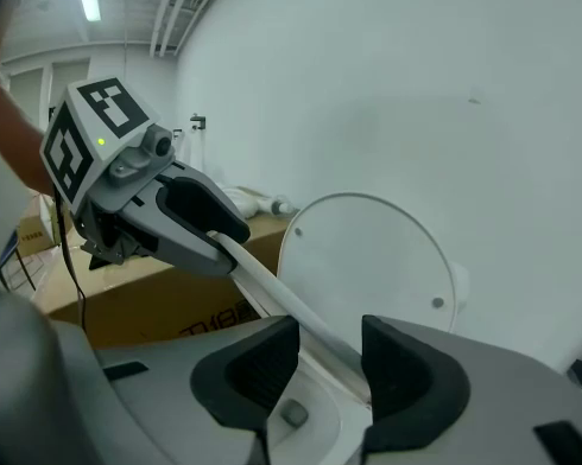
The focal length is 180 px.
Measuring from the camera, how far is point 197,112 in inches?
59.47

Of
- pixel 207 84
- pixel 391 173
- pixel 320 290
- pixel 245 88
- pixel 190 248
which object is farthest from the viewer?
pixel 207 84

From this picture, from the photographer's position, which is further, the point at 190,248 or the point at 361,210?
the point at 361,210

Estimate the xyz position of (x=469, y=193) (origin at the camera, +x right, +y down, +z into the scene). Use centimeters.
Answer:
(37.7, -8.6, 26.5)

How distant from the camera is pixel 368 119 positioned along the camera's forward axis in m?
0.403

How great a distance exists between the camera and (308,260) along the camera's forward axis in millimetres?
360

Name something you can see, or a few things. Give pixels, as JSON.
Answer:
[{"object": "bowl", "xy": [305, 446]}]

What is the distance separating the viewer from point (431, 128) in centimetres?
29.4

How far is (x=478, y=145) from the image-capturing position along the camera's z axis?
0.227m

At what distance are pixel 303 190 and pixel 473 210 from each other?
52.8 cm

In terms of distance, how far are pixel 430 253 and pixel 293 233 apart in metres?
0.259

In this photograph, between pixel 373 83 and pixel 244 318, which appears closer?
pixel 373 83

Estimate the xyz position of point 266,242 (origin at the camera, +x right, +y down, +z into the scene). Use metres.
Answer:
(-0.068, 0.028, 0.509)

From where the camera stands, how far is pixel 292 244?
0.389 metres

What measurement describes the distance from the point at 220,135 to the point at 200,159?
0.540m

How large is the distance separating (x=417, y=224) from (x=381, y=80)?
42.0 cm

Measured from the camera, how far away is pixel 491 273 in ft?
0.822

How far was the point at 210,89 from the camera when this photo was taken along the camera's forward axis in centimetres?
120.9
